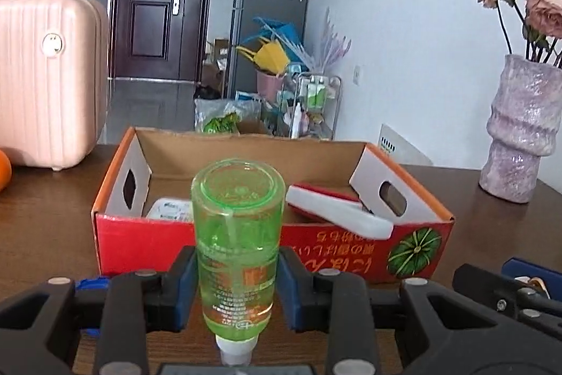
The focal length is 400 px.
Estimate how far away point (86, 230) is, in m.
0.391
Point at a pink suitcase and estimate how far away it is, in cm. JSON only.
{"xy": [31, 43], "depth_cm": 42.8}
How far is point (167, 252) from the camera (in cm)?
31.0
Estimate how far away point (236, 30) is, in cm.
291.3
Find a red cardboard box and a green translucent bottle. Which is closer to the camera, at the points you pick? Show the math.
Red cardboard box: pixel (153, 163), depth ≈ 51.9 cm
Green translucent bottle: pixel (236, 197), depth ≈ 12.1 cm
Compare the depths: 12.1 < 51.9
Answer: green translucent bottle
